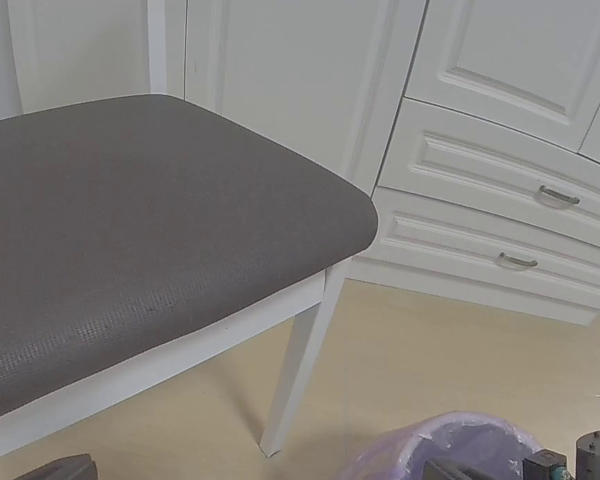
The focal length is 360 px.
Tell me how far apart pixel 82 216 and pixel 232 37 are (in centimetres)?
53.1

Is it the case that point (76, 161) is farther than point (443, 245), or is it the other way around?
point (443, 245)

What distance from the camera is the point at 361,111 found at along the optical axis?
0.662 m

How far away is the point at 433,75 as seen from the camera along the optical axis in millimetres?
613

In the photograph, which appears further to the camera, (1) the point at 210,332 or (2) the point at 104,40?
(2) the point at 104,40

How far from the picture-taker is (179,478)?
1.427ft

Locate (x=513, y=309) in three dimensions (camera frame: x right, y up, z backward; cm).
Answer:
(59.6, -17.8, -92.0)

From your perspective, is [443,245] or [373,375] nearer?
[373,375]

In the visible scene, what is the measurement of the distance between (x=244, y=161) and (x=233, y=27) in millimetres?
435

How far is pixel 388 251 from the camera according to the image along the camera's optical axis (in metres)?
0.839

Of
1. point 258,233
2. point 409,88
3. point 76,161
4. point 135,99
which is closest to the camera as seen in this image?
point 258,233

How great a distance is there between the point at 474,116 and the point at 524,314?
599 millimetres

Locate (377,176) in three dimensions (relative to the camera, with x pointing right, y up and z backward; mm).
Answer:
(159, 130, -734)

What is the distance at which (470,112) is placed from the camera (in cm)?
64.2

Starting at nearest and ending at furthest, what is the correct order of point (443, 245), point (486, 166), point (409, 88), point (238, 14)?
point (238, 14), point (409, 88), point (486, 166), point (443, 245)

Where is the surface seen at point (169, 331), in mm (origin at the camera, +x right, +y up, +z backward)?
(-61, -42, -158)

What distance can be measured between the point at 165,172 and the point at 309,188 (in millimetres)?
107

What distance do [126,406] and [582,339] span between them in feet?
3.864

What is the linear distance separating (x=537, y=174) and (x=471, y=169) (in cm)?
15.0

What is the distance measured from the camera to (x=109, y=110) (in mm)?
357

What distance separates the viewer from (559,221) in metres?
0.742

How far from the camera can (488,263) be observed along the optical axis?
834 mm

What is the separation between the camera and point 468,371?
72.2 centimetres
